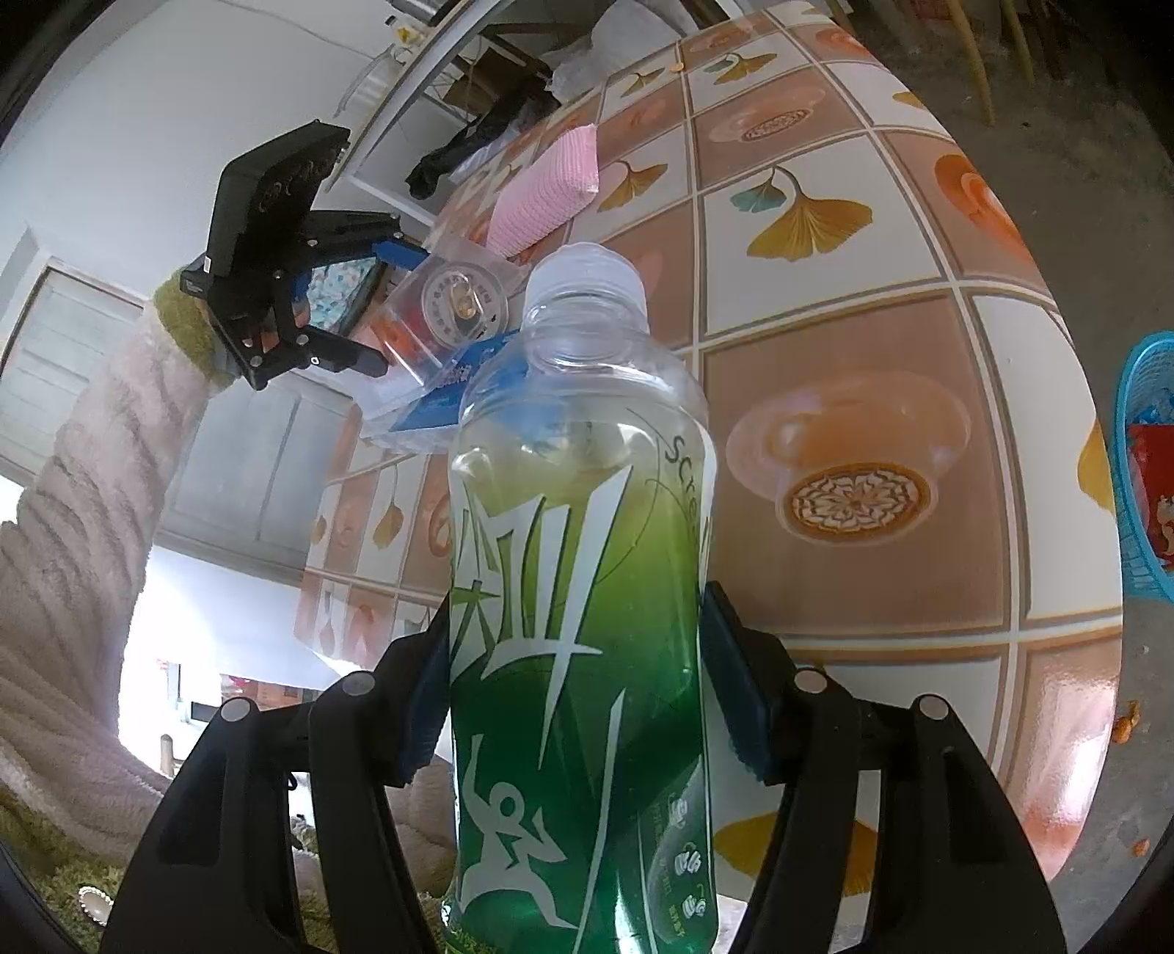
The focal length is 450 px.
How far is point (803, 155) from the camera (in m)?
0.145
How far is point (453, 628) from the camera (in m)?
0.095
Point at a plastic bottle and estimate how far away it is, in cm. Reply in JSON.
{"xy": [580, 588], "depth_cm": 8.7}
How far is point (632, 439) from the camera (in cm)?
9.5
